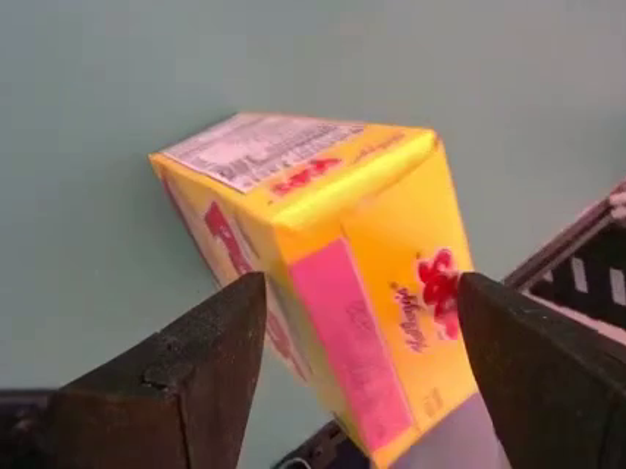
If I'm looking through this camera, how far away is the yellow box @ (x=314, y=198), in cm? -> 9.1
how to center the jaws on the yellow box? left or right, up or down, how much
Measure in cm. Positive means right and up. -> -1.1, 2.6
